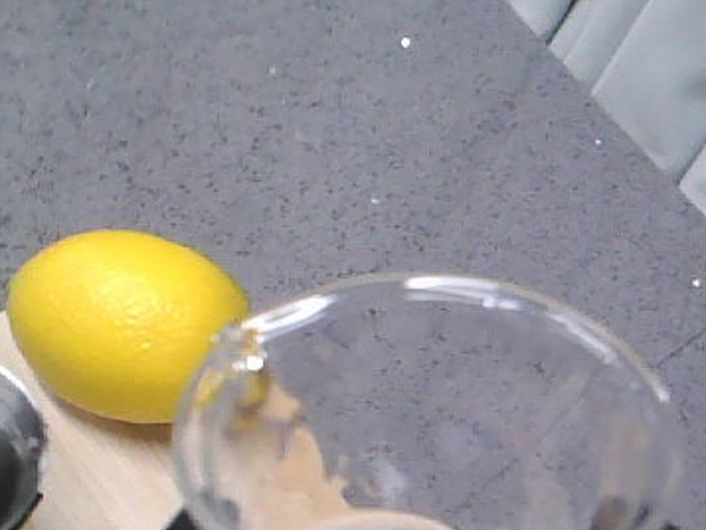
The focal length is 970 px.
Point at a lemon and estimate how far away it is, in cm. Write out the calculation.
Position in the image: (117, 311)
Edge pixels: (59, 394), (167, 242)
Apparent size = sqrt((167 - 59)^2 + (394 - 242)^2) = 186 px
Actual size ≈ 6.2 cm
Depth = focal length * actual size / apparent size = 970 * 6.2 / 186 = 32.3 cm
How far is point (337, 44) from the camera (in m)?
0.547
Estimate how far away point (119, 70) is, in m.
0.477
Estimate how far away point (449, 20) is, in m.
0.597
